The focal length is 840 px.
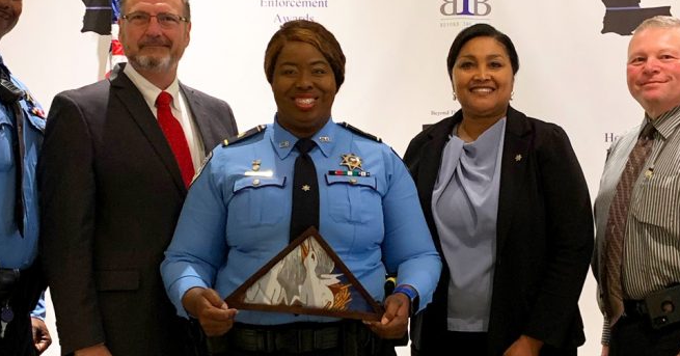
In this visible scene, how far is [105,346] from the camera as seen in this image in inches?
93.0

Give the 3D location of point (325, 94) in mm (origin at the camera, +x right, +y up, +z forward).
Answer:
(-37, 217, 2210)

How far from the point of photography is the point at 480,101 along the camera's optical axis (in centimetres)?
247

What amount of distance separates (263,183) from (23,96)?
96 centimetres

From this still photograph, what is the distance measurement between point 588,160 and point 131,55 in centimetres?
226

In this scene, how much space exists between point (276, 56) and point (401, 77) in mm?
1851

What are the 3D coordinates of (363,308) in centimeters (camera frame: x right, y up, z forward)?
(6, -32, 206)

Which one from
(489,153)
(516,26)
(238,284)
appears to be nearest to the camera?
(238,284)

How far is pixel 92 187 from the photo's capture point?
2.39 meters

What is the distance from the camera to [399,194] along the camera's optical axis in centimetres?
226

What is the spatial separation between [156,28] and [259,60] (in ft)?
5.04

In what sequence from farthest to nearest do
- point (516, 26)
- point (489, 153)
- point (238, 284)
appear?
point (516, 26)
point (489, 153)
point (238, 284)

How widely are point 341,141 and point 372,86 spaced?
5.81ft

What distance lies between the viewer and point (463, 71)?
8.23 ft

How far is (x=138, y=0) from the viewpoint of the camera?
8.43 feet

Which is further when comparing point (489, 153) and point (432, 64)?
point (432, 64)

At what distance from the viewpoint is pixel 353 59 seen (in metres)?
4.02

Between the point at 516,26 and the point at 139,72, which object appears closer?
the point at 139,72

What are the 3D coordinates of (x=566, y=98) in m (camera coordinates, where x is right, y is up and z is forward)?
(1.07, 0.38, 3.93)

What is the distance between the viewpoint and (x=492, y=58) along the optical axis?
2.48 metres

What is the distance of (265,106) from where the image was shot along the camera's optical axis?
4055mm

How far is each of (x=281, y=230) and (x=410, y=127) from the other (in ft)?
6.46
